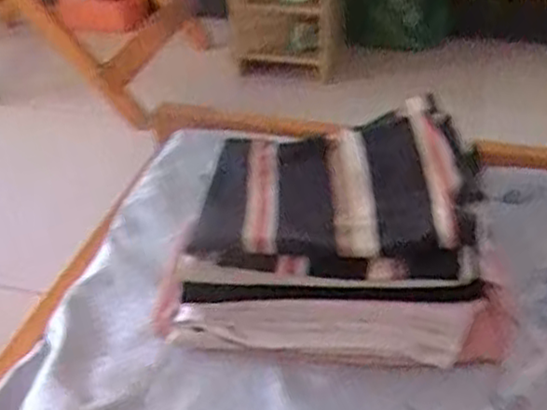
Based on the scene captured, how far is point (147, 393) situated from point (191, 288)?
0.107 metres

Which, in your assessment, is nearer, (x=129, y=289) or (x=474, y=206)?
(x=474, y=206)

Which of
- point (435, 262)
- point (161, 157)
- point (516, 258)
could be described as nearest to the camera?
point (435, 262)

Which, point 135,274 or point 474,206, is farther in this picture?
point 135,274

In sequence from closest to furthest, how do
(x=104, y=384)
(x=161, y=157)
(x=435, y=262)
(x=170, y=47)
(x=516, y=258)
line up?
(x=435, y=262) → (x=104, y=384) → (x=516, y=258) → (x=161, y=157) → (x=170, y=47)

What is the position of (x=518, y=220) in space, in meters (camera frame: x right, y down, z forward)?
(0.271, 0.017, 0.817)

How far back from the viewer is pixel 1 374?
755 millimetres

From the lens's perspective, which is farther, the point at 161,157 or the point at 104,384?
the point at 161,157

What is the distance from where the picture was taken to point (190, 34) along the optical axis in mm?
2168

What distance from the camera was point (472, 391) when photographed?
2.177 feet

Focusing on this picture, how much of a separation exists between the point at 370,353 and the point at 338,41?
5.082ft

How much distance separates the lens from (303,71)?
7.047ft

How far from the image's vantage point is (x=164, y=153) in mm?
1019

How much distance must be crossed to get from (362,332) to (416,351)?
52 millimetres

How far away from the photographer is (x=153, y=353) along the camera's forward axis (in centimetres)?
73.6

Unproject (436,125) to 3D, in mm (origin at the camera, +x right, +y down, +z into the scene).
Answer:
(161, -79, 729)

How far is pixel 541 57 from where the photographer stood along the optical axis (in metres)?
2.216

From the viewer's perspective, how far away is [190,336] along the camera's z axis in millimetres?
726

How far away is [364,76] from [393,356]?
5.467 feet

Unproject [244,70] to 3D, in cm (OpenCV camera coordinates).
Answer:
(-8.0, -37.2, 205.9)

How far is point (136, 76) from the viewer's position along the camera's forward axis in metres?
2.154

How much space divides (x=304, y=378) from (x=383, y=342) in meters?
0.083

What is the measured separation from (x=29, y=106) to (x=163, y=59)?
569 millimetres
